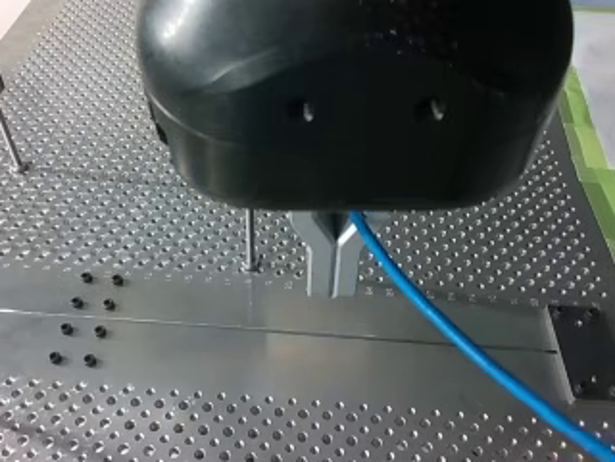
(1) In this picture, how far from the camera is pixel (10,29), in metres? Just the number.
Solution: 0.883
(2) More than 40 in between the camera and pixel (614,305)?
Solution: no
